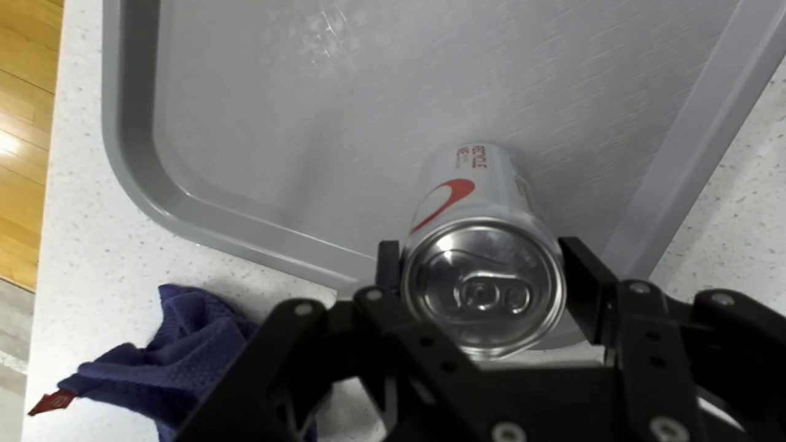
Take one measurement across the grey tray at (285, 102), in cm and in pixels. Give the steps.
Actual size ≈ 31.7 cm
Edge pixels: (105, 143), (729, 143)
Size in pixels = 729 − 105 = 624 px
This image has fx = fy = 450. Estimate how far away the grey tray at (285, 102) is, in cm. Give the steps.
Distance = focal length × actual size ÷ size in pixels = 450 × 31.7 ÷ 624 = 22.9 cm
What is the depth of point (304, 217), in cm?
26.8
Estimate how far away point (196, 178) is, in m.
0.269
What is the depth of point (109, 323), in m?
0.327
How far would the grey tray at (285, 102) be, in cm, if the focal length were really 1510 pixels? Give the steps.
Distance = focal length × actual size ÷ size in pixels = 1510 × 31.7 ÷ 624 = 76.7 cm
